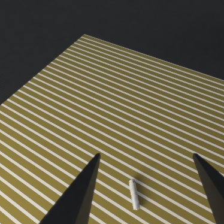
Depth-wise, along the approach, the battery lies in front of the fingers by 9.8 cm.
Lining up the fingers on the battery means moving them 0.7 cm left and 15.0 cm down.
